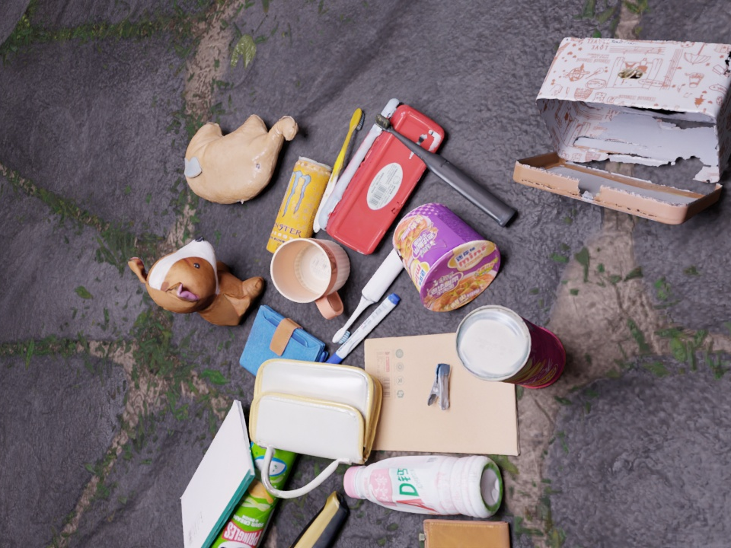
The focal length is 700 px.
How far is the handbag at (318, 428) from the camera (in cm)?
90.1
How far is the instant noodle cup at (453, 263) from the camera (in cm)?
85.2
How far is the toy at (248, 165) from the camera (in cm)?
109.2
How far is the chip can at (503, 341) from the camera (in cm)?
71.5
